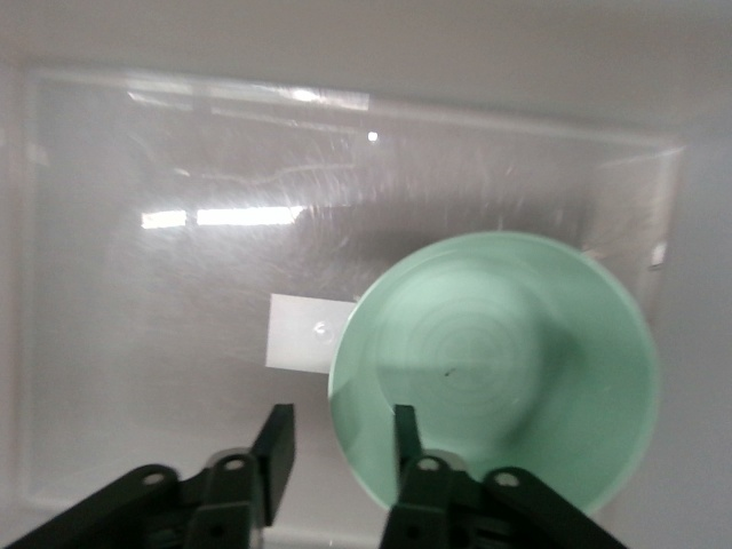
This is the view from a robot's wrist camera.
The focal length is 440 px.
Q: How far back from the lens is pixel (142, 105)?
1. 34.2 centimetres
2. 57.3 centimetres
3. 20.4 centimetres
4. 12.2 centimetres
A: 3
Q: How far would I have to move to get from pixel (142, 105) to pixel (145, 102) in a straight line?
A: 0.2 centimetres
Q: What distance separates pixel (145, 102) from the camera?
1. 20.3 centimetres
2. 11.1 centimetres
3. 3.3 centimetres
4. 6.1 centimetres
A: 1
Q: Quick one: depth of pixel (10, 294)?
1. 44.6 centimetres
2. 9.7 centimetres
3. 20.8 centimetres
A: 3
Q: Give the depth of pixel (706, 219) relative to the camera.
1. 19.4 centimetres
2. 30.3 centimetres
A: 1
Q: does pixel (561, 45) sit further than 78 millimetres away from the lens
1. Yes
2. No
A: 1
